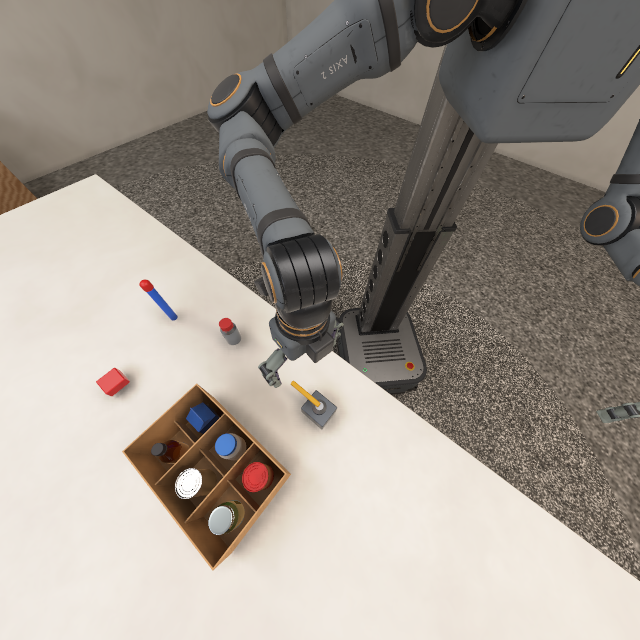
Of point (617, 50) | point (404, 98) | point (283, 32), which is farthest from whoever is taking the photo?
point (283, 32)

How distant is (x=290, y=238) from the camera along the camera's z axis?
250 mm

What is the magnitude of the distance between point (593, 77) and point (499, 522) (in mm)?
814

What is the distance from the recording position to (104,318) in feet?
2.658

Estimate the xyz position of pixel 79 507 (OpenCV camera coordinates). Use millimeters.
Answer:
(-523, 407, 567)

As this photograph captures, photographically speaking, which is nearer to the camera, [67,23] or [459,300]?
[459,300]

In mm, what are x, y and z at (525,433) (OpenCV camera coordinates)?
(1108, 612, 1406)

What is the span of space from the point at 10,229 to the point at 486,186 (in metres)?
3.397

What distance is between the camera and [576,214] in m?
2.397

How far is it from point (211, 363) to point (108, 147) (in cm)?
336.8

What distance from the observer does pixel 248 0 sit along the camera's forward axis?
297.2cm

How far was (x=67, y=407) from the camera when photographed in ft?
2.205

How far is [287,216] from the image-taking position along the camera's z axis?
0.256 m

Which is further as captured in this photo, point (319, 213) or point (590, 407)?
point (319, 213)

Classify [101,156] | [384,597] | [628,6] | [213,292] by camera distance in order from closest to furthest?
[628,6], [384,597], [213,292], [101,156]

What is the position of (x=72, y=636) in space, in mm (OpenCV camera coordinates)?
(-447, 571, 471)

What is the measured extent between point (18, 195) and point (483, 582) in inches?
106.77

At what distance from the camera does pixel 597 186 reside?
8.545 feet

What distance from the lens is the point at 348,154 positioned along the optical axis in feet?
9.280

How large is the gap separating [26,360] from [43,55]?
9.807 ft

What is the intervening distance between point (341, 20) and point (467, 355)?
5.569ft

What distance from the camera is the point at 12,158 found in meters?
2.278
